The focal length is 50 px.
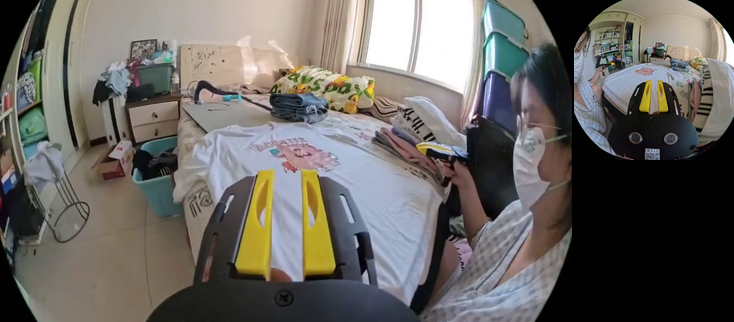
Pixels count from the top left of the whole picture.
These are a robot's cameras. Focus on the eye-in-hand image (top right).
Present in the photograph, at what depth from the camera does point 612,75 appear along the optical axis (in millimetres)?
494

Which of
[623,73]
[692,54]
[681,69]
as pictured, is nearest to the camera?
[623,73]

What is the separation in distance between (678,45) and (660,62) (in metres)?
1.873

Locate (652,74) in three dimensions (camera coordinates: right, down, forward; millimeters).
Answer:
(-13, -67, 577)

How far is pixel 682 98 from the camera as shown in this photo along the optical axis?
304 millimetres

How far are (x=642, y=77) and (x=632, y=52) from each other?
9.672 ft

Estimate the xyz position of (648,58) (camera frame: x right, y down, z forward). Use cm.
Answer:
(-30.2, -121.3, 263.8)

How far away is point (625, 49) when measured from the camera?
218.6 cm

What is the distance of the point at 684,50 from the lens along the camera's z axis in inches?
78.85

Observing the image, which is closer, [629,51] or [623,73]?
[623,73]

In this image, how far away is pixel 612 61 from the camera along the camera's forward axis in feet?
6.820

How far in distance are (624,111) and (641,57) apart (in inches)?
142.64

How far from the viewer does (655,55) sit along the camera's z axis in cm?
247.2

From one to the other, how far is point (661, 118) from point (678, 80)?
55.7 centimetres

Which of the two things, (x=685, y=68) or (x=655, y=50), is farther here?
(x=655, y=50)

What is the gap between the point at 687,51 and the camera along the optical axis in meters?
1.950

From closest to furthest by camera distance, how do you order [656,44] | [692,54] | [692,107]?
[692,107]
[692,54]
[656,44]

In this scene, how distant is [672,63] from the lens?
2.498 ft

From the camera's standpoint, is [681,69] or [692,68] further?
[692,68]

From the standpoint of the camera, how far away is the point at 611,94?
27.4 cm

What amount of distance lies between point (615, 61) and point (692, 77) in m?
3.391

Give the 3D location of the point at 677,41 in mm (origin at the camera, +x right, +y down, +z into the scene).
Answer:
(1248, -2097, 1989)

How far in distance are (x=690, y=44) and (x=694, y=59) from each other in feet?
4.127
